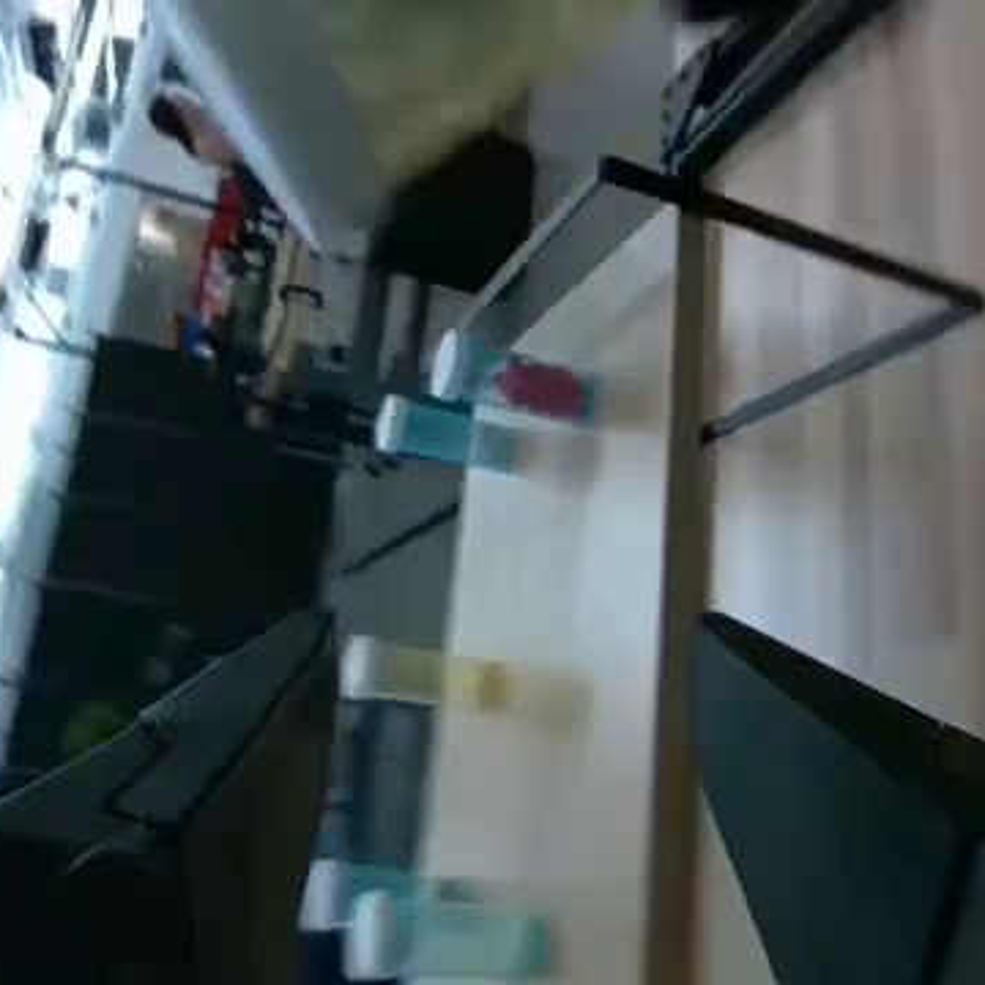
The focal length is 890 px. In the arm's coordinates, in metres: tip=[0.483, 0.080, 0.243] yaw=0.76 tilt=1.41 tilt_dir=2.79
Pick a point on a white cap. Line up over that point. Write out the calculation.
White cap: at (376, 945)
Where the gripper would land: right of the picture
Offset right in the picture: about -0.210 m
Offset up in the picture: about 0.026 m
Picture right, in the arm's axes = (cos(yaw), sin(yaw)) = (cos(0.76), sin(0.76)) = (0.725, 0.689)
Picture up, in the arm's axes = (-sin(yaw), cos(yaw)) = (-0.689, 0.725)
Move = offset right * picture right + offset up * picture up = -0.210 * (0.725, 0.689) + 0.026 * (-0.689, 0.725) = (-0.170, -0.126) m
New position = tip + move = (0.483, 0.080) + (-0.170, -0.126) = (0.313, -0.046) m
Distance to move = sqrt((-0.170)^2 + (-0.126)^2) = 0.212 m
Lined up to begin with (within 0.02 m)? 0.212 >= 0.02, so no
